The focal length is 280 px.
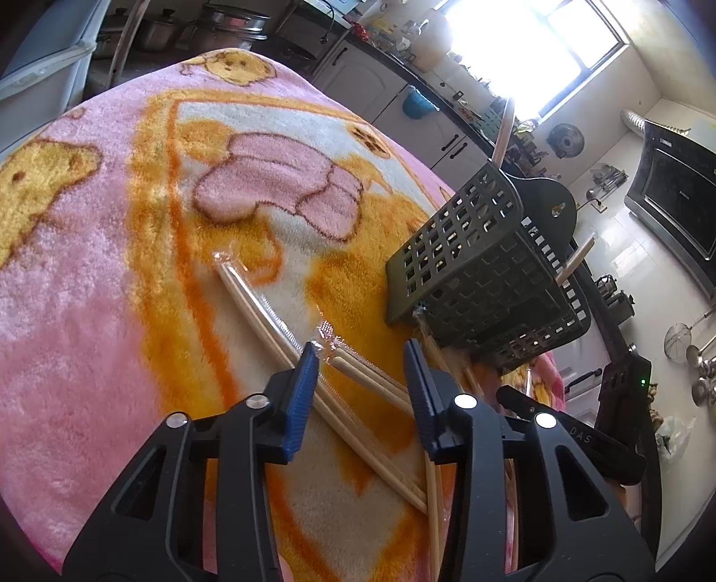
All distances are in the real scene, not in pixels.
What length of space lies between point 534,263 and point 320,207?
0.16 metres

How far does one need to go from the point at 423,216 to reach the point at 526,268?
0.711 ft

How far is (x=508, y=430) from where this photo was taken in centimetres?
6.5

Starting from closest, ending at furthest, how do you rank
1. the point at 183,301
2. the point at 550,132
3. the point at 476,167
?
the point at 183,301
the point at 476,167
the point at 550,132

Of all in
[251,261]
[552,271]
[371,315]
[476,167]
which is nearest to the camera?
[251,261]

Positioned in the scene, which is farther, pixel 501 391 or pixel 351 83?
pixel 351 83

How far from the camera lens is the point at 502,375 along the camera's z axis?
0.26 meters

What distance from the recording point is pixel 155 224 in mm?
117

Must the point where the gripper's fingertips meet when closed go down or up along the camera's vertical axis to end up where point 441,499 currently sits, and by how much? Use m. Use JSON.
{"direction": "down", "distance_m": 0.093}

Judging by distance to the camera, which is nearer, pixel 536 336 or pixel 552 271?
pixel 536 336

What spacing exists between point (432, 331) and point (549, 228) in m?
0.15

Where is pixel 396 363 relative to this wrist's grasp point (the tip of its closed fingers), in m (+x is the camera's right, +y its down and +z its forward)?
(0.026, 0.016, 0.045)

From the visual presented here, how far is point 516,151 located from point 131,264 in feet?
6.90

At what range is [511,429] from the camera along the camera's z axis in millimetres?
66

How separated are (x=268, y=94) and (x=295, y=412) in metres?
0.38

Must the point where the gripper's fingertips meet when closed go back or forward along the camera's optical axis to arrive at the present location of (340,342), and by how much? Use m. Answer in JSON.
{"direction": "forward", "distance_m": 0.026}

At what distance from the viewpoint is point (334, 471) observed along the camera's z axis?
109 millimetres

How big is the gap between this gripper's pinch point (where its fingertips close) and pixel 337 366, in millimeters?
12

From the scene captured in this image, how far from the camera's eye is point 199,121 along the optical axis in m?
0.18

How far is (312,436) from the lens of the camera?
114 millimetres

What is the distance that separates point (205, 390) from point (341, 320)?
0.299ft

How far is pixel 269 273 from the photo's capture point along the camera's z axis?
0.15 meters

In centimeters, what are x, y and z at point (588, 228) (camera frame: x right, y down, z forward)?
(150.1, -37.2, 129.2)

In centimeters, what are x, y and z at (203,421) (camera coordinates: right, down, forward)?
(-4.8, 4.2, 6.9)

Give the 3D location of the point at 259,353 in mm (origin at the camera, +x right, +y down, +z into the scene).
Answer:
(-46, 32, 122)

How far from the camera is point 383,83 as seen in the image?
1.13 meters

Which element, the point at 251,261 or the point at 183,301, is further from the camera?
the point at 251,261
